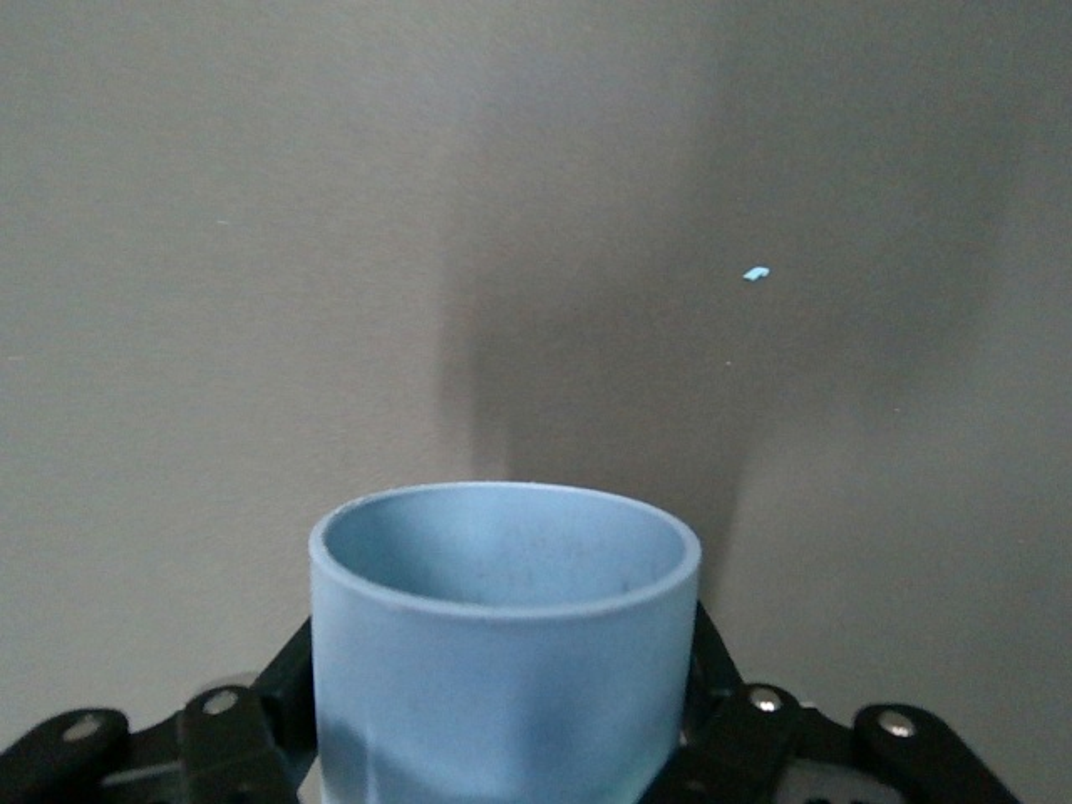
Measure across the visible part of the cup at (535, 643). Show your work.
Real size ≈ 6.7 cm
Edge pixels: (314, 643), (689, 643)
Size in the image = 689 - 314 = 375 px
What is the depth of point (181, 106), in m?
0.191
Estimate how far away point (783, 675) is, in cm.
22.1
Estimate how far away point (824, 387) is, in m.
0.201
